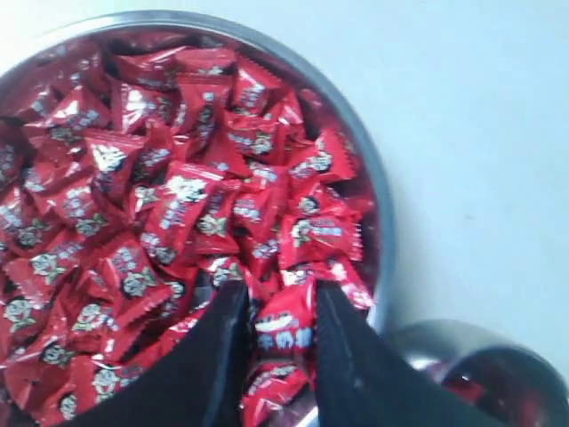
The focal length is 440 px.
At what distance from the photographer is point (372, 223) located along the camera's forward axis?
22.4cm

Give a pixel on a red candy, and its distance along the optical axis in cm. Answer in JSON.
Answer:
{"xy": [283, 336], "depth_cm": 9.8}

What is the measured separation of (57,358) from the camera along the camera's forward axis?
0.688 feet

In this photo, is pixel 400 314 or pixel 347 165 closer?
pixel 347 165

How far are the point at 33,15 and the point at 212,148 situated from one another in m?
0.13

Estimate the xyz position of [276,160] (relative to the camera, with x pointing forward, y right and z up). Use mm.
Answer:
(239, -4, 19)

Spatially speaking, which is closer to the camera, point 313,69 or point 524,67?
point 313,69

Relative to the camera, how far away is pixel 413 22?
278 millimetres

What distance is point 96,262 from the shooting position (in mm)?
214

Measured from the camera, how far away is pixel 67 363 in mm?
212

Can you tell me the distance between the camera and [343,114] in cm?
22.5

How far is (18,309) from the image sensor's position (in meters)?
0.21

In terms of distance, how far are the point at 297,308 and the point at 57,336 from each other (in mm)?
161

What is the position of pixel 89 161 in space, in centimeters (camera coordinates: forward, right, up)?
(22.1, -9.7, 1.7)

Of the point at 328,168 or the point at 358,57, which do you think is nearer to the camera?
the point at 328,168

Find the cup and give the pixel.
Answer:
[480, 365]

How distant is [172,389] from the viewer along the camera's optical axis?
0.07 metres

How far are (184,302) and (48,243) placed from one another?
77 millimetres

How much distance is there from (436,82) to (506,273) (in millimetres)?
123
